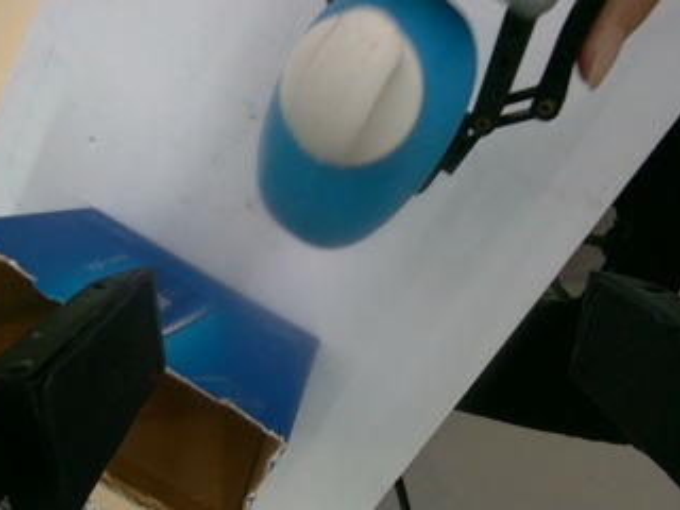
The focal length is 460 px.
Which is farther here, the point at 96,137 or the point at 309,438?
the point at 309,438

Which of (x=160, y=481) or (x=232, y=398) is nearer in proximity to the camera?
(x=232, y=398)

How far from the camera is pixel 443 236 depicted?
0.404 metres

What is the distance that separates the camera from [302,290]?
420 millimetres

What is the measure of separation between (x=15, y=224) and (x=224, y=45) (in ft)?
0.704

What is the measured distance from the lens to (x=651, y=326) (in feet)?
0.252

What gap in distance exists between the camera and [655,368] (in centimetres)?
7.6

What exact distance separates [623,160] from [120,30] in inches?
17.14

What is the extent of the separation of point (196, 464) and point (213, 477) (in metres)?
0.016

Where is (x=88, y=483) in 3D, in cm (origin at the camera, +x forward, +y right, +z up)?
(6.8, -3.9, -3.5)

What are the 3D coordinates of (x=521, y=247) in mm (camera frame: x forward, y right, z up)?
(402, 155, 6)

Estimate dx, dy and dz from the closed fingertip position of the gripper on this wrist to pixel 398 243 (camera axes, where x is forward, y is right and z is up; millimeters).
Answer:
(294, 46, 17)

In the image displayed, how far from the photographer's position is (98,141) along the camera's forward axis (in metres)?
0.404

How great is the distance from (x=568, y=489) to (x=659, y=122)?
45.19 inches

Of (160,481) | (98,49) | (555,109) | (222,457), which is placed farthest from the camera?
(98,49)

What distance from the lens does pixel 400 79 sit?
9.7cm

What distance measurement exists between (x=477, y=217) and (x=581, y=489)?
3.759 ft

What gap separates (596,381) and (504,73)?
4.48 inches

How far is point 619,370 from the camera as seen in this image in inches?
3.34

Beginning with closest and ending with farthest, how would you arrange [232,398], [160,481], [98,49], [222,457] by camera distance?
1. [232,398]
2. [160,481]
3. [222,457]
4. [98,49]

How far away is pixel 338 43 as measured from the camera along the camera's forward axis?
0.096m

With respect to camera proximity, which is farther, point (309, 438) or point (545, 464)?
point (545, 464)

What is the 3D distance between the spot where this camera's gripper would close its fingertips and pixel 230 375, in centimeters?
20.9

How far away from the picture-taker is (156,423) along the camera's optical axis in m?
0.360

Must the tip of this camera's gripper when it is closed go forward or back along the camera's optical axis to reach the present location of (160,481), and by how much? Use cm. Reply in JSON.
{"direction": "forward", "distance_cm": 20.1}

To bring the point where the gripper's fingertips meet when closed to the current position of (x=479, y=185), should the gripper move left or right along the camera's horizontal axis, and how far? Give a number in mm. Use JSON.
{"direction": "right", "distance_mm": 112}

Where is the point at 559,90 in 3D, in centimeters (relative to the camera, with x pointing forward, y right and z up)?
(16.3, 7.6, 5.7)
